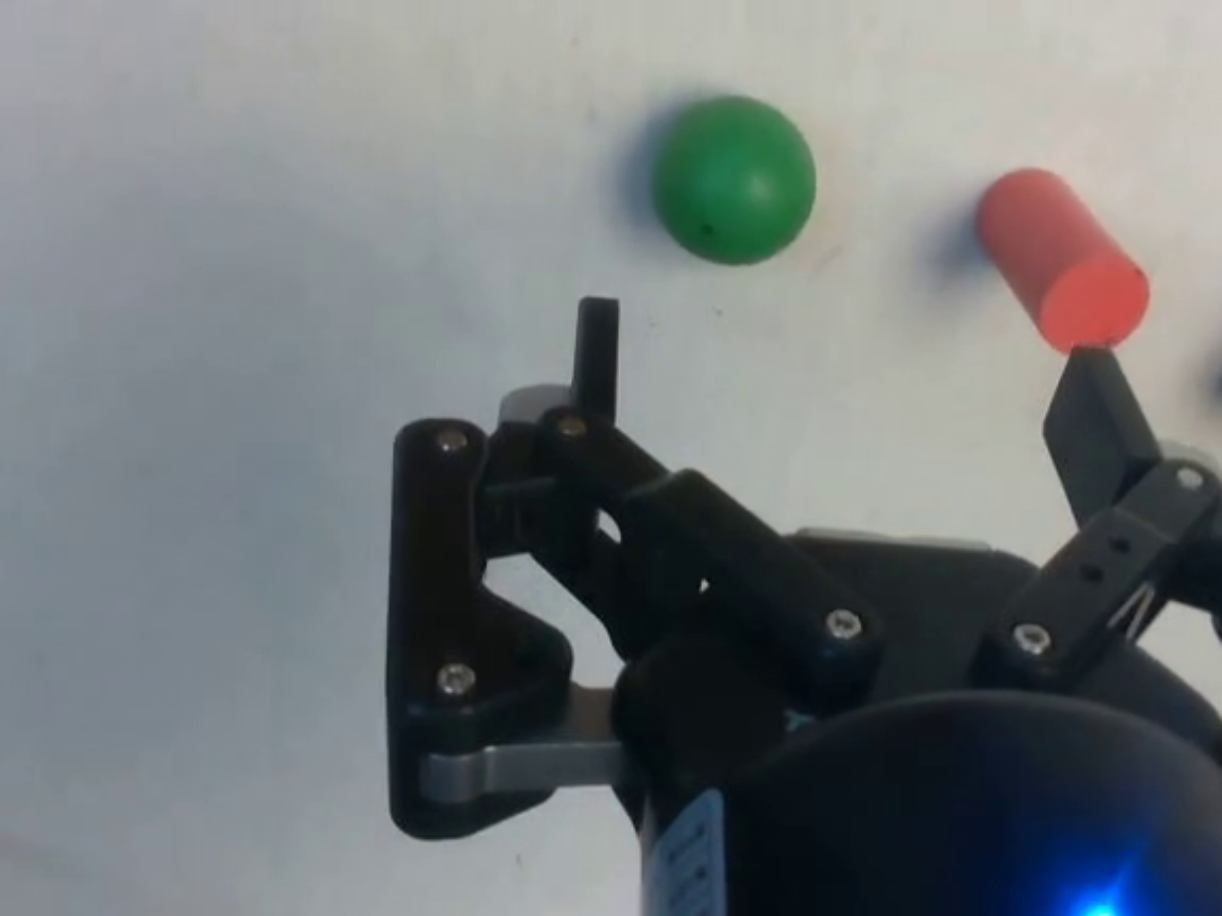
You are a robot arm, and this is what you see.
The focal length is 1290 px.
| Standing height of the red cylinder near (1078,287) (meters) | 0.060 |
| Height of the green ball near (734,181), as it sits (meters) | 0.040 |
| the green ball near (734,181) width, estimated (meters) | 0.042 |
